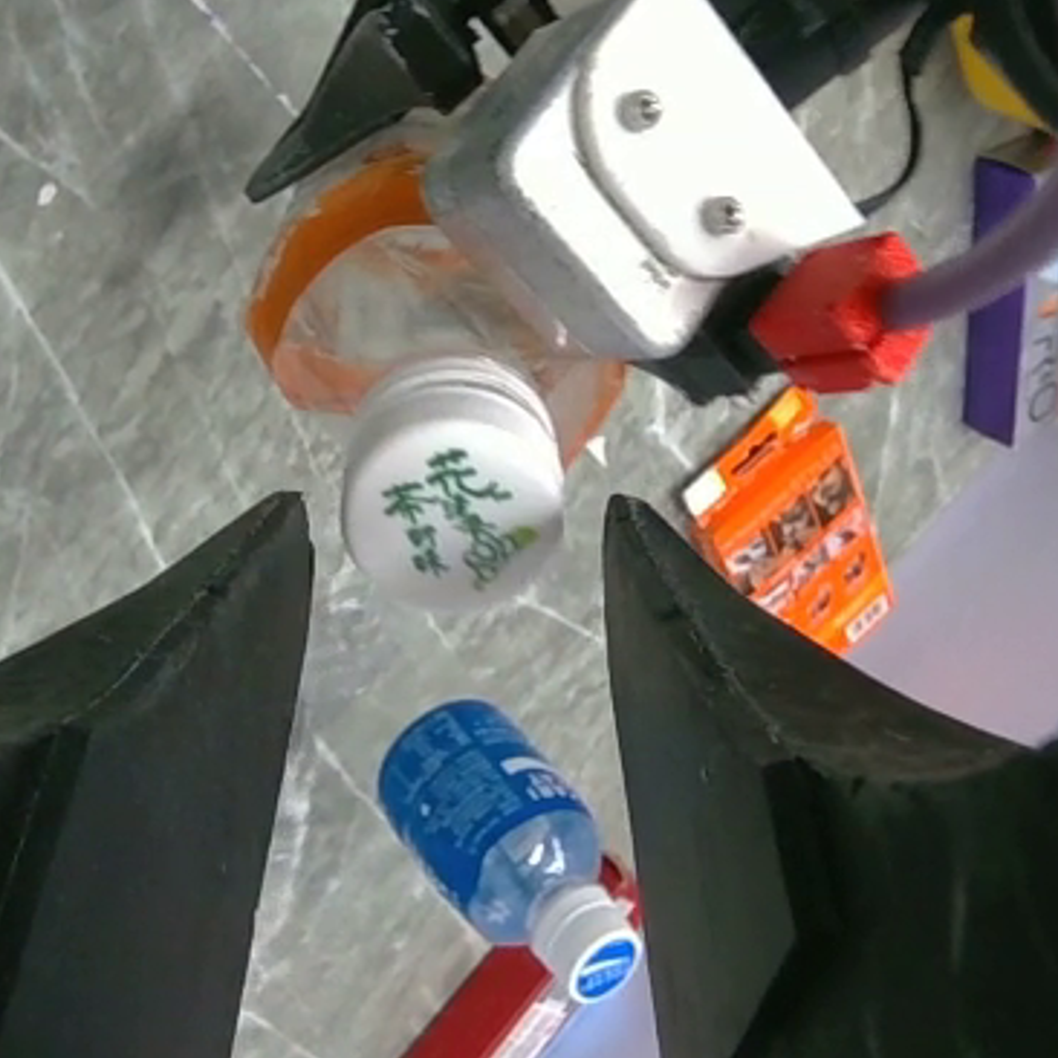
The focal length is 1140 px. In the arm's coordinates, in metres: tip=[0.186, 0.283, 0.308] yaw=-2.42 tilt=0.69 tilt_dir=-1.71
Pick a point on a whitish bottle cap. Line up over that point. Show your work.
Whitish bottle cap: at (455, 475)
Where the gripper would land: (450, 519)
Error right in the image ≈ 0.002 m
Error up in the image ≈ 0.006 m
Image right, in the arm's axes = (cos(yaw), sin(yaw)) = (cos(-2.42), sin(-2.42)) = (-0.751, -0.661)
Image up, in the arm's axes = (-sin(yaw), cos(yaw)) = (0.661, -0.751)
Move = error right · image right + error up · image up = 0.002 · (-0.751, -0.661) + 0.006 · (0.661, -0.751) = (0.002, -0.006) m
Goal = tip + move = (0.186, 0.283) + (0.002, -0.006) = (0.188, 0.277) m
Length of the move = √(0.002² + (-0.006)²) = 0.006 m
Lined up before the move (within 0.02 m)? 0.006 < 0.02, so yes
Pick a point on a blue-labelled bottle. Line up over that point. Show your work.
Blue-labelled bottle: at (492, 822)
Where the gripper would land: (450, 519)
Error right in the image ≈ 0.091 m
Error up in the image ≈ -0.233 m
Image right, in the arm's axes = (cos(yaw), sin(yaw)) = (cos(-2.42), sin(-2.42)) = (-0.751, -0.661)
Image up, in the arm's axes = (-sin(yaw), cos(yaw)) = (0.661, -0.751)
Move = error right · image right + error up · image up = 0.091 · (-0.751, -0.661) + (-0.233) · (0.661, -0.751) = (-0.222, 0.115) m
Goal = tip + move = (0.186, 0.283) + (-0.222, 0.115) = (-0.036, 0.398) m
Length of the move = √((-0.222)² + 0.115²) = 0.250 m
Lined up before the move (within 0.02 m)? 0.250 ≥ 0.02, so no
